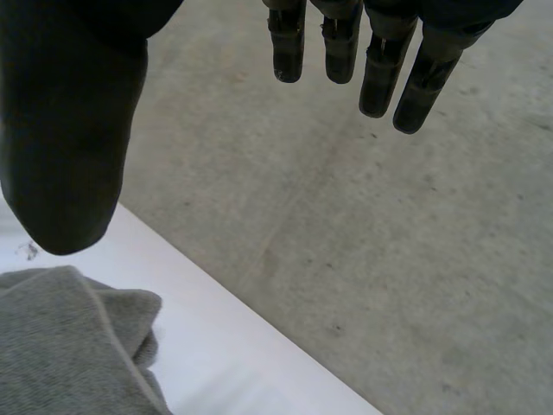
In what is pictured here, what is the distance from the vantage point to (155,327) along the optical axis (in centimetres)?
47.8

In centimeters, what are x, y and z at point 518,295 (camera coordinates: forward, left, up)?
(54.8, -39.9, -14.7)

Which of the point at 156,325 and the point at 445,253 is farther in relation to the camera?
the point at 445,253

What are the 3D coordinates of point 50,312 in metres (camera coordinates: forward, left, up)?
(0.295, 0.195, -0.094)

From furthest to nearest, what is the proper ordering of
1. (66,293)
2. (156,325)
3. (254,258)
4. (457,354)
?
(254,258)
(457,354)
(156,325)
(66,293)

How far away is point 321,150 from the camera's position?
0.684 m

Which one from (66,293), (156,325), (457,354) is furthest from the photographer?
(457,354)

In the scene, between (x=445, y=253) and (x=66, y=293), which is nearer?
(x=66, y=293)

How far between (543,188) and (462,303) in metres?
0.230

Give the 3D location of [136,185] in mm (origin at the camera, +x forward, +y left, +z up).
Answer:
(838, 337, 47)

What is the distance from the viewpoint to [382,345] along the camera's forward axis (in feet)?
2.018

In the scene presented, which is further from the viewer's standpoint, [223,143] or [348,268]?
[223,143]

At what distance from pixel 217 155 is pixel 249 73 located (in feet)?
0.640

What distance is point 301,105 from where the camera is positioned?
27.76 inches

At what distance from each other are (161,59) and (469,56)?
682 mm

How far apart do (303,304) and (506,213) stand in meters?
0.392

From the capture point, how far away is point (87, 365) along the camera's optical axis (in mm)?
289

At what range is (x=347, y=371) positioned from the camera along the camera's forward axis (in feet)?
2.073

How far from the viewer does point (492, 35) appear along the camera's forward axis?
592 mm

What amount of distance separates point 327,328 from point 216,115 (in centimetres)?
51.4

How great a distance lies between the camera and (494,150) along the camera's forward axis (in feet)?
1.892

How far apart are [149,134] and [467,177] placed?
0.700 m

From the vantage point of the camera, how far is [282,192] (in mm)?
706
